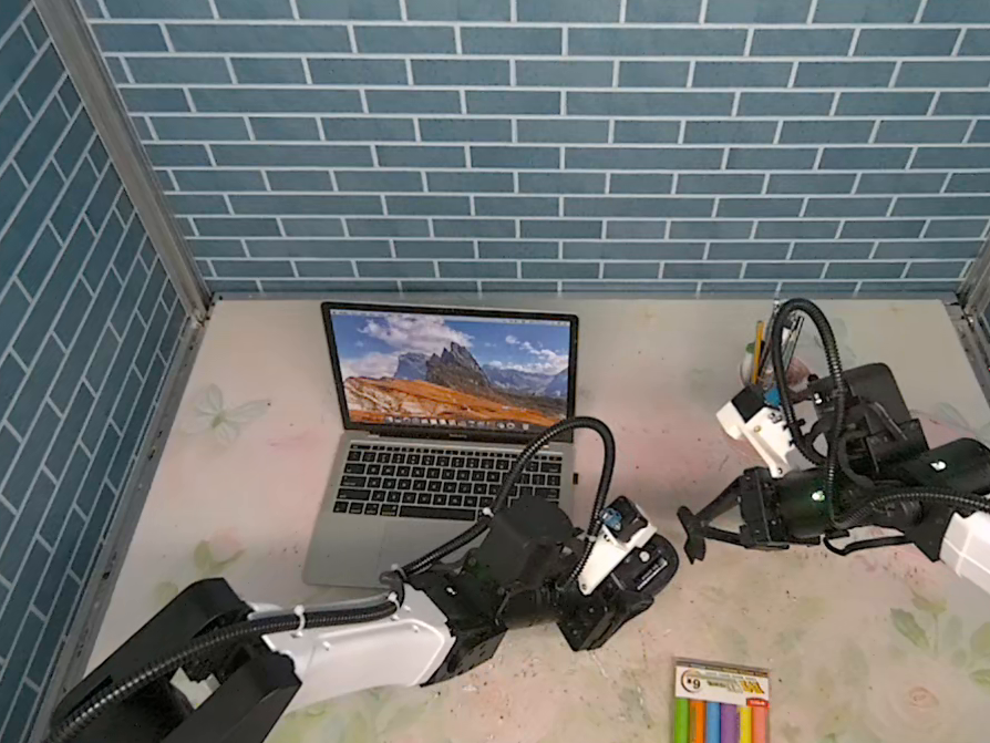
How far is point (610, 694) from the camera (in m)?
0.87
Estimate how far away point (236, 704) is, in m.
0.45
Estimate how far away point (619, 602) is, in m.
0.77
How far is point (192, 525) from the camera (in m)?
0.99
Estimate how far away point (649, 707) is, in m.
0.86
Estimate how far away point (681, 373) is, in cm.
115.6
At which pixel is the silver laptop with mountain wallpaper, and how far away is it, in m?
(432, 414), 1.036 m
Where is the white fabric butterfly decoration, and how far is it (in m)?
(207, 398), 1.115 m
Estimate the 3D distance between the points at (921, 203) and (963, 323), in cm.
22.3
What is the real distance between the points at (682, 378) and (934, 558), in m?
0.59
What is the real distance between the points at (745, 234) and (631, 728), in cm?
69.1
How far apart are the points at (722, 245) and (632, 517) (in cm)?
58.4
